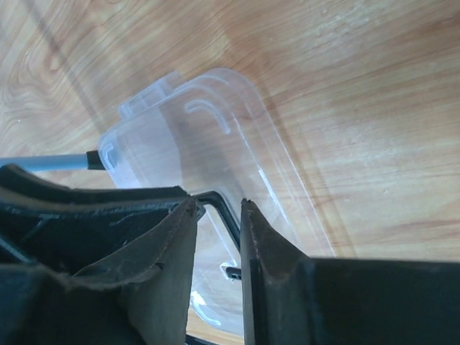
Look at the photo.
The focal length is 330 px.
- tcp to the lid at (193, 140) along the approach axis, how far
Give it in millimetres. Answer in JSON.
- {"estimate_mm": 89}
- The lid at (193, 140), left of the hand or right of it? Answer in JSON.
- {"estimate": "left"}
